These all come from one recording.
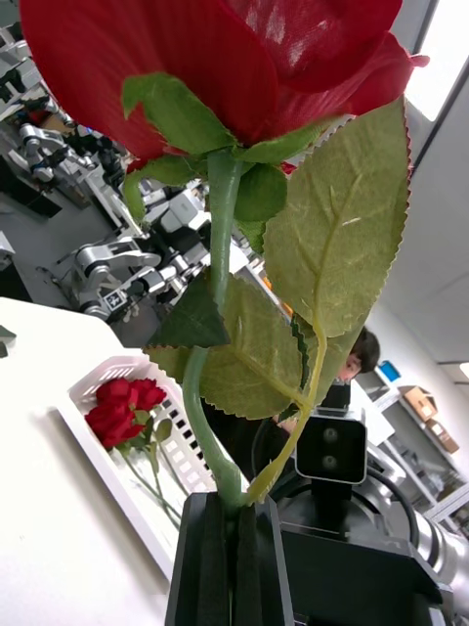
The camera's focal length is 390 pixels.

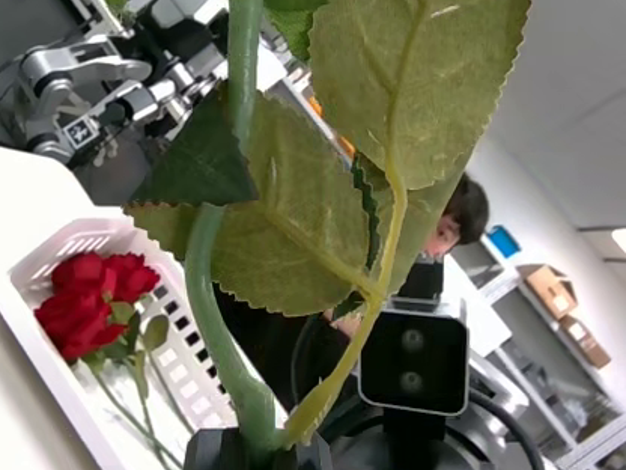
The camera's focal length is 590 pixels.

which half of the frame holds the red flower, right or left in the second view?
Left.
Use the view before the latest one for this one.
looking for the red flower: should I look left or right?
Left.
